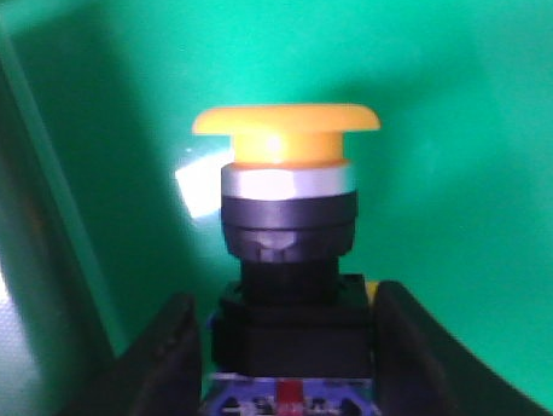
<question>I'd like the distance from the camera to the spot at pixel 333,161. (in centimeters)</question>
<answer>The depth of the spot at pixel 333,161 is 10.8 cm.</answer>
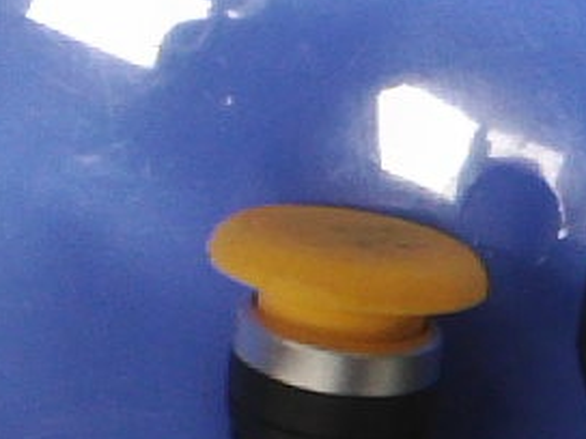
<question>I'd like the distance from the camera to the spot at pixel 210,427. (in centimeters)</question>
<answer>The depth of the spot at pixel 210,427 is 17.4 cm.</answer>
